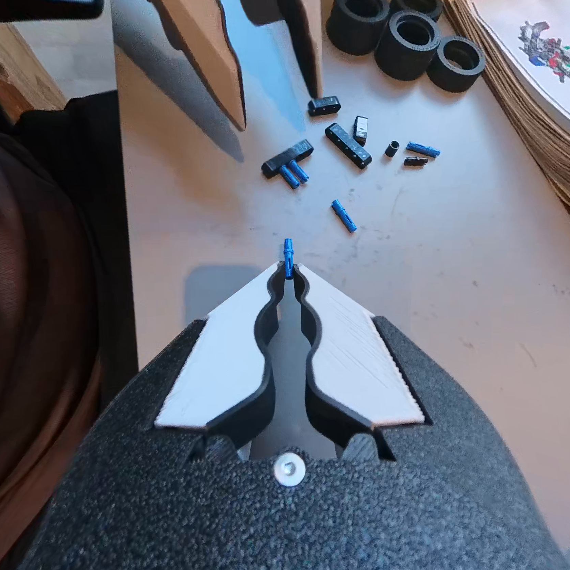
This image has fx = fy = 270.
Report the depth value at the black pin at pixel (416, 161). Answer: approximately 19.8 cm
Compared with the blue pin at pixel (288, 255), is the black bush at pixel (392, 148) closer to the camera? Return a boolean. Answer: false
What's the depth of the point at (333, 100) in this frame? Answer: approximately 20.3 cm
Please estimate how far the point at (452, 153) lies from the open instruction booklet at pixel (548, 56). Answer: approximately 13.0 cm
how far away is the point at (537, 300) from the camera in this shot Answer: approximately 18.0 cm
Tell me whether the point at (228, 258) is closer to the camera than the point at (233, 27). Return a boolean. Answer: true
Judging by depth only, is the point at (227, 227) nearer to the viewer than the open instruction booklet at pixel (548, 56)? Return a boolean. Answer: true
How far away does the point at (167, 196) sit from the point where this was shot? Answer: approximately 17.6 cm
